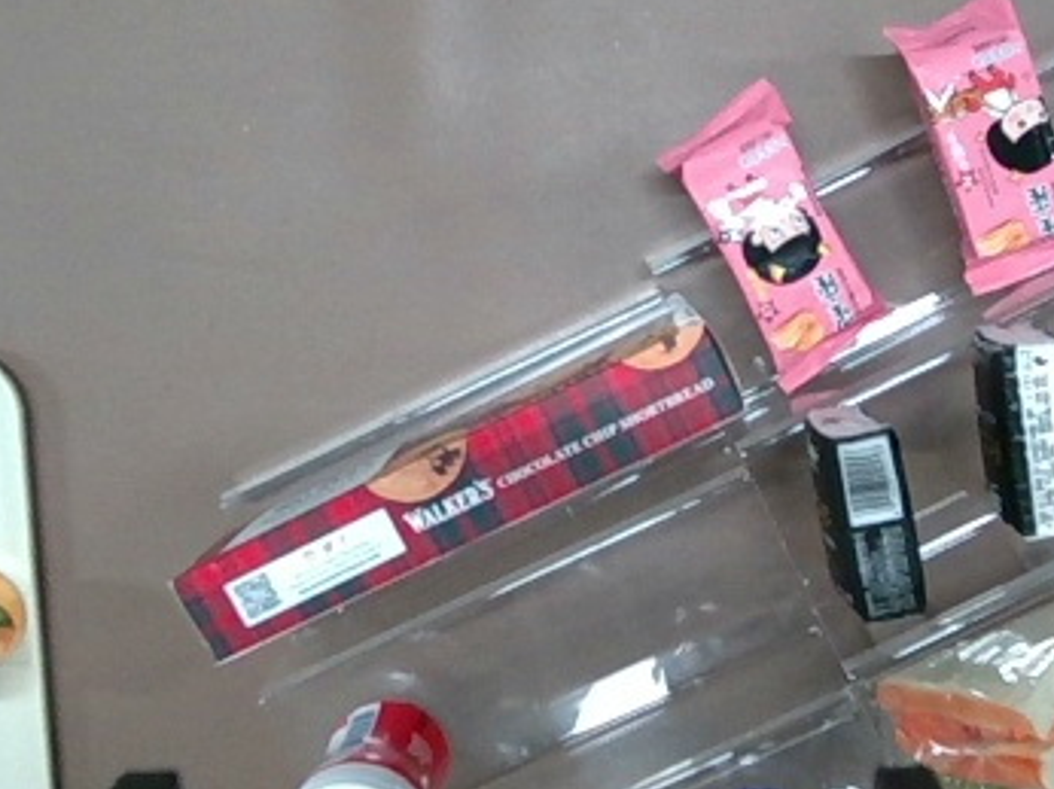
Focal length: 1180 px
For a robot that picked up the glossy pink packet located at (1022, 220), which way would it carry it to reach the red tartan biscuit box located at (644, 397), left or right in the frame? left
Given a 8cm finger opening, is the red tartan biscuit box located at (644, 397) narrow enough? yes
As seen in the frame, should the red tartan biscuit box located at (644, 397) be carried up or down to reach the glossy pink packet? up
